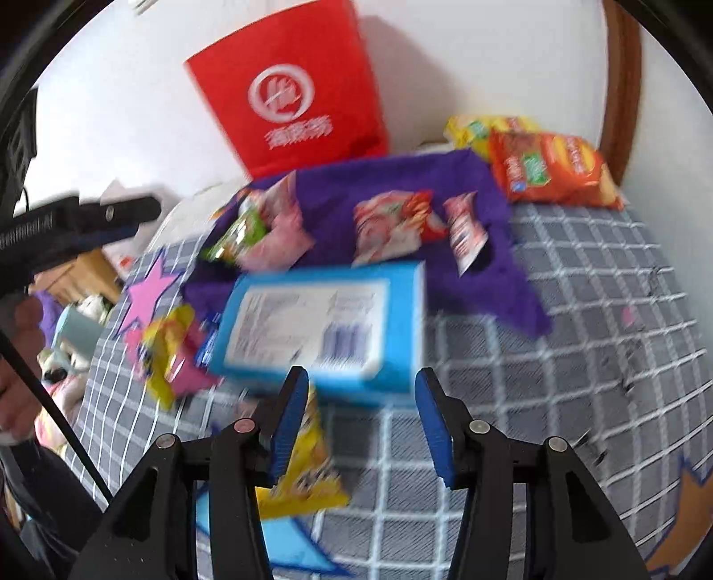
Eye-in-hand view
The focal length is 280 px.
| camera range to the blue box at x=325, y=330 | 17.3 cm |
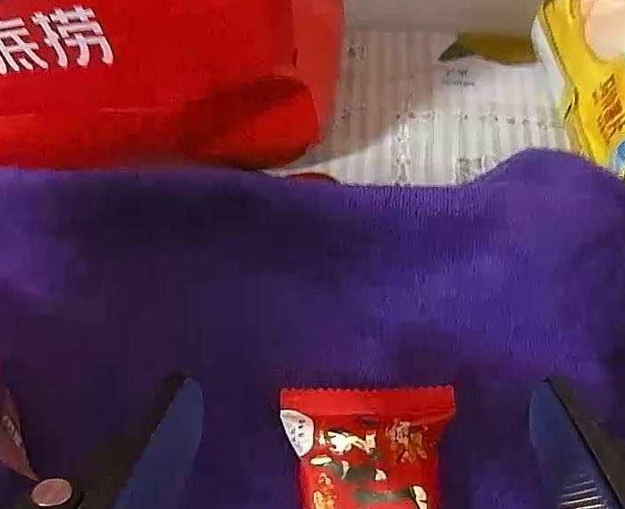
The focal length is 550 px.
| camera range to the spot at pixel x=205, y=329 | 20.3 cm |
